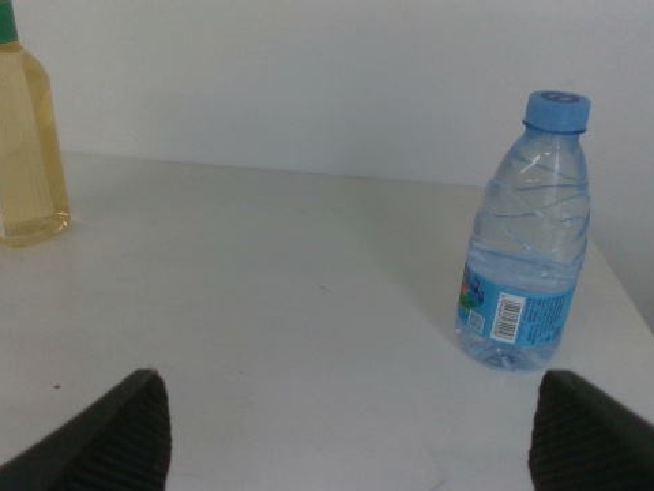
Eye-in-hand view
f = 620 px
Input: From the camera's viewpoint, is the spot at pixel (63, 449) closer in than the spot at pixel (161, 247)?
Output: Yes
Input: please estimate depth for the spot at pixel (281, 102)
Report lengths in cm.
Output: ~63 centimeters
Input: camera to the spot at pixel (61, 242) distance pls
Report lengths in cm.
Output: ~49 centimeters
Input: How much further from the lens than the spot at pixel (470, 438) is the spot at pixel (22, 98)? Report lengths in cm.
Output: ~9 centimeters
Input: What's the range from the camera to the spot at pixel (335, 280)? Report lengths in cm.
Output: ~47 centimeters
Input: How far is the spot at pixel (161, 247) to the spot at pixel (22, 98)? Report lengths in cm.
Output: ~15 centimeters
Input: How far does the spot at pixel (281, 102) sit from the spot at pixel (61, 242)? Report lengths in cm.
Output: ~26 centimeters
